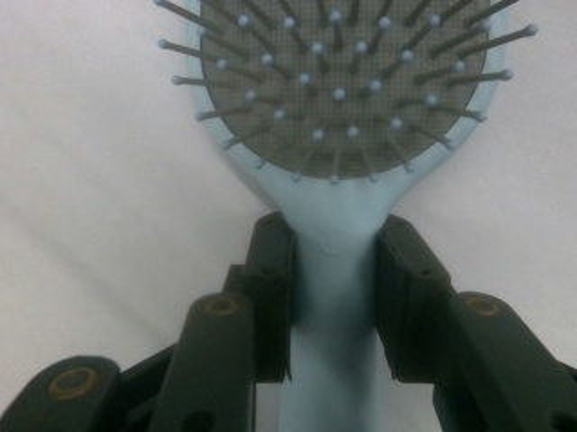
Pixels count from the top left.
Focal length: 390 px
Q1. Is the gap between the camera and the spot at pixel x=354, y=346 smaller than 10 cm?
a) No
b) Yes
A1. b

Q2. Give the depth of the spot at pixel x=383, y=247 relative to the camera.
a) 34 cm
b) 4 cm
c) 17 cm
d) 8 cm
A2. d

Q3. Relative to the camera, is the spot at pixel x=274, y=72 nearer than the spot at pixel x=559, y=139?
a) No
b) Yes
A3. b

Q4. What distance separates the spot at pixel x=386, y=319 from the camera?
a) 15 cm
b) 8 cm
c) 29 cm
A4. b

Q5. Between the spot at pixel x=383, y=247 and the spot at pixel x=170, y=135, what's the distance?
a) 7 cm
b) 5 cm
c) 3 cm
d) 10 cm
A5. a

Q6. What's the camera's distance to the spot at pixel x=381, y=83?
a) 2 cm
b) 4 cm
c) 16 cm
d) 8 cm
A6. d

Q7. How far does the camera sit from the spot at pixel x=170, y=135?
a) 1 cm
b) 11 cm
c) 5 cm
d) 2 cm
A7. b

